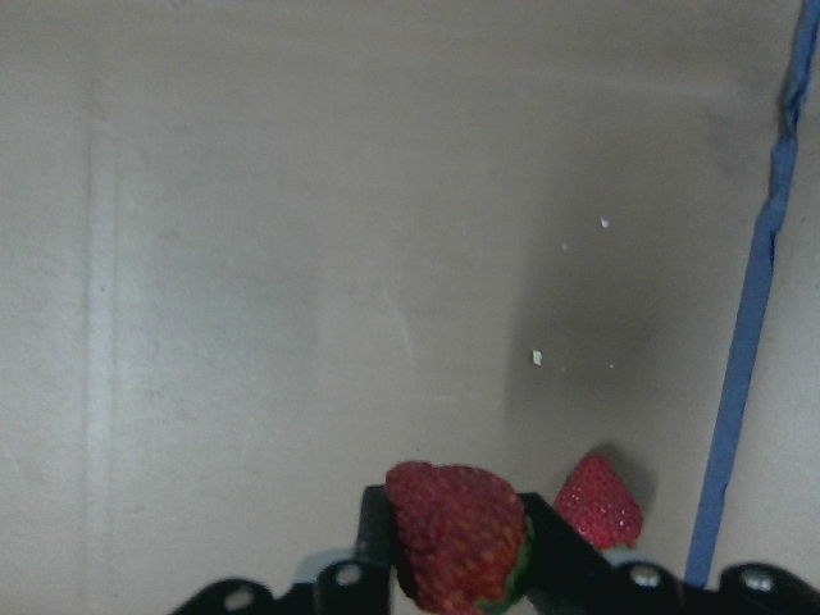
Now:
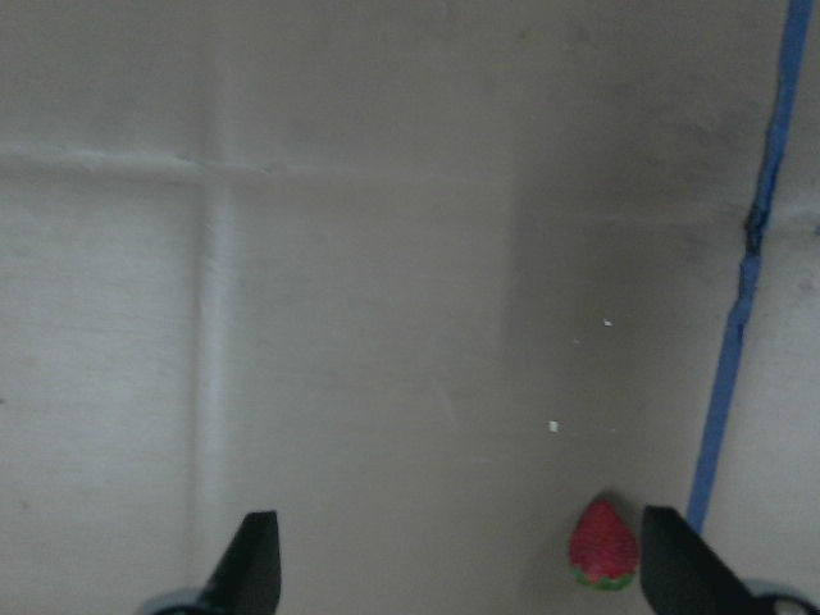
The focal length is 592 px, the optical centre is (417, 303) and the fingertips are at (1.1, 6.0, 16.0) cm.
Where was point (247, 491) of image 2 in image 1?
[153, 428]
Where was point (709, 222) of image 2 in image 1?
[733, 93]
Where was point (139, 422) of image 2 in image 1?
[20, 336]
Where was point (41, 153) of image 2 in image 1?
out of view
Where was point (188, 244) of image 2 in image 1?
[81, 100]
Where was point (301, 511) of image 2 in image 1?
[222, 458]
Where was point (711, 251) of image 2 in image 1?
[736, 132]
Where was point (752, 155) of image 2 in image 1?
[787, 8]
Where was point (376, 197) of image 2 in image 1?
[312, 46]
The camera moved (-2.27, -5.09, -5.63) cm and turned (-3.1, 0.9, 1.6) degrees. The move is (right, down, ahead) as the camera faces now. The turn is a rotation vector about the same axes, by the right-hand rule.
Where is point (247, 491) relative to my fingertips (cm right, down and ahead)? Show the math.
Match in image 1: (153, 428)
Lens distortion: small
With the camera's turn undone = (153, 428) rotated by (3.1, -0.9, -1.6) degrees = (148, 403)
Parallax in x = 148 - 247 = -99 px
Pixels from centre = 148 - 417 = -269 px
Depth = (focal length * move right - pixels from centre * move ahead) / parallax = (592 * (-2.27) - (-269) * (-5.63)) / (-99) = (-1343.84 - 1514.47) / (-99) = -2858.31 / (-99) = 28.9 cm
Right of the camera = (x - centre x) * depth / focal length = (247 - 417) * 28.9 / 592 = -8.3 cm
Down from the camera = (y - centre y) * depth / focal length = (491 - 303) * 28.9 / 592 = 9.2 cm
From the fingertips = (right, down, depth) - fingertips = (-8.3, 9.2, 28.9) - (1.1, 6.0, 16.0) = (-9.4, 3.2, 12.9) cm
Would closing now pinch that exact spot? no
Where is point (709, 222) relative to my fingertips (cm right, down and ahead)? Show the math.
Match in image 1: (733, 93)
Lens distortion: small
With the camera's turn undone = (733, 93) rotated by (3.1, -0.9, -1.6) degrees = (721, 49)
Parallax in y = 49 - 222 = -173 px
Pixels from centre = 49 - 303 = -254 px
Depth = (focal length * move down - pixels from centre * move ahead) / parallax = (592 * (-5.09) - (-254) * (-5.63)) / (-173) = (-3013.28 - 1430.02) / (-173) = -4443.3 / (-173) = 25.7 cm
Right of the camera = (x - centre x) * depth / focal length = (709 - 417) * 25.7 / 592 = 12.7 cm
Down from the camera = (y - centre y) * depth / focal length = (222 - 303) * 25.7 / 592 = -3.5 cm
From the fingertips = (right, down, depth) - fingertips = (12.7, -3.5, 25.7) - (1.1, 6.0, 16.0) = (11.6, -9.5, 9.7) cm
Would closing now pinch that exact spot? no
